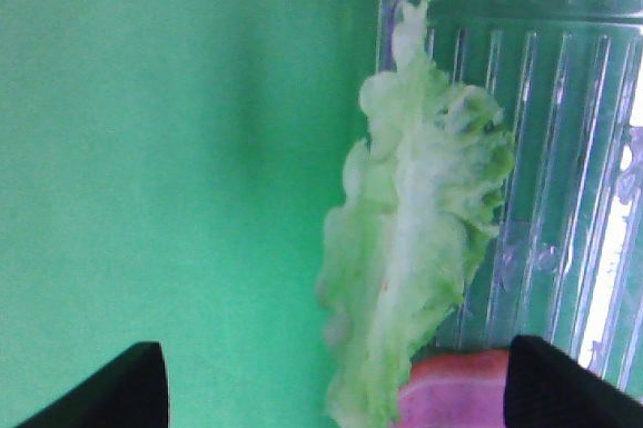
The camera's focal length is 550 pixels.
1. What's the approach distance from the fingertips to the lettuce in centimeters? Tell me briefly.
7.9 centimeters more.
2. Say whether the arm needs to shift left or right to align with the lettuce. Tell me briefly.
Right!
